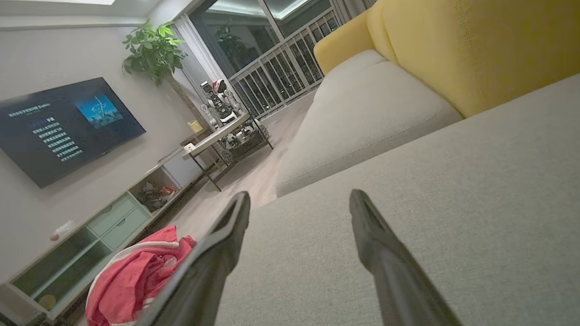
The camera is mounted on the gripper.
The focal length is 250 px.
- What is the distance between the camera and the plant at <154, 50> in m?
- 2.82 meters
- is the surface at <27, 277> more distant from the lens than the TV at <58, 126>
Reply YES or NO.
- NO
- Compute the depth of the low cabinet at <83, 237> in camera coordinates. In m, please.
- 1.85 meters
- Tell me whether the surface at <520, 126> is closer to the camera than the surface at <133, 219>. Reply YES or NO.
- YES
